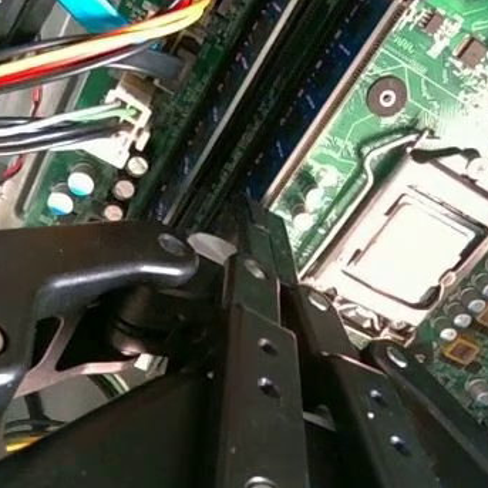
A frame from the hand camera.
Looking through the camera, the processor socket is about 18.7 cm away.
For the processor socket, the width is 5.5 cm.
